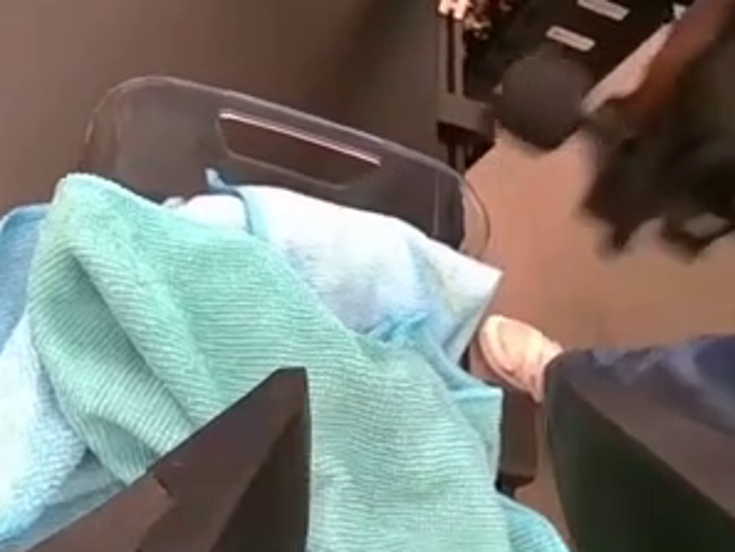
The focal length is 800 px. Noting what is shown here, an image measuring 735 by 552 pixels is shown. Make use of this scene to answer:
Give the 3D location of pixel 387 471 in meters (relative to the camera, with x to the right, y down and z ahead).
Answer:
(0.005, 0.056, 0.230)

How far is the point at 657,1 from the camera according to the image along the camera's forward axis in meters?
0.677

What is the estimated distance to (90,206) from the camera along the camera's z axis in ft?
0.768

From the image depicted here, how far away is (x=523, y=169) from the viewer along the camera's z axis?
1.737 metres

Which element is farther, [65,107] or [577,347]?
[577,347]

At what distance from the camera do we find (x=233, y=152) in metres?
0.343

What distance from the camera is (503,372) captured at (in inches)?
58.02

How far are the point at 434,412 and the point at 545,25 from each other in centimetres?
55.2

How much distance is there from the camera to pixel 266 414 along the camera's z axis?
8.8cm

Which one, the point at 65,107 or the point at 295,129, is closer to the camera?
the point at 295,129

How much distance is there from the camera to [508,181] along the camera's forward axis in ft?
5.597

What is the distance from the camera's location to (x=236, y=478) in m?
0.073

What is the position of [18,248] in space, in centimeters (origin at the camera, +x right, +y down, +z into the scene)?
(-11.0, -0.9, 25.0)

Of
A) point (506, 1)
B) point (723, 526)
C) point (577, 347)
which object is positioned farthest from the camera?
point (577, 347)

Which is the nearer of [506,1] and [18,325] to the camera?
[18,325]

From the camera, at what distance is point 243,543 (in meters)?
0.070

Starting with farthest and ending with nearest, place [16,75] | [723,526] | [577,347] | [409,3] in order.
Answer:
1. [577,347]
2. [409,3]
3. [16,75]
4. [723,526]

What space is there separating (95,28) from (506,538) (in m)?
0.350

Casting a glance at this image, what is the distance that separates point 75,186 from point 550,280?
1.481 metres

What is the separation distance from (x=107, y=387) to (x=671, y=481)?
187mm

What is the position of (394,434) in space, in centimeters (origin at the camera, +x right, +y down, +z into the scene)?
(0.8, 4.6, 23.1)

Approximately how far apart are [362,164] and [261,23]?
18.5 centimetres

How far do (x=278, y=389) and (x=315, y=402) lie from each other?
0.420 feet
